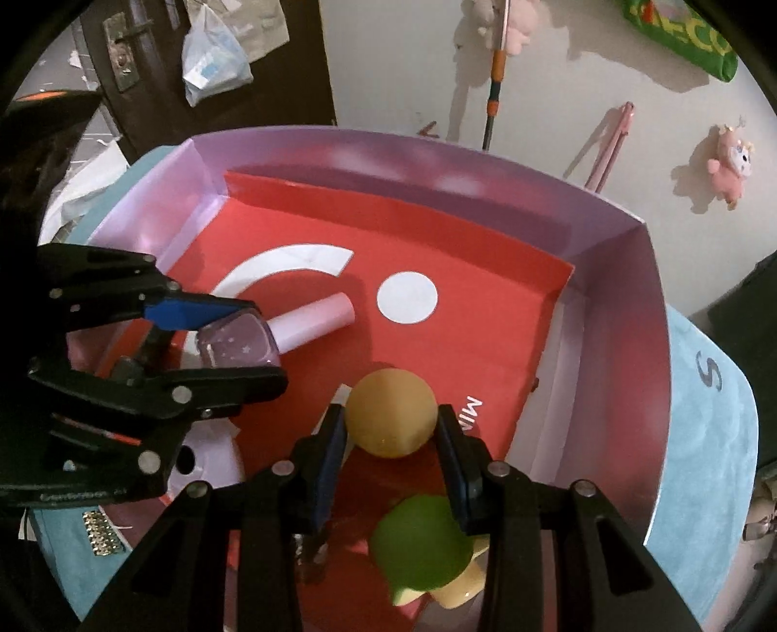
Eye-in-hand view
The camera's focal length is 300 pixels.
For a 0.023 m opening, is the tan round disc narrow enough?
Nope

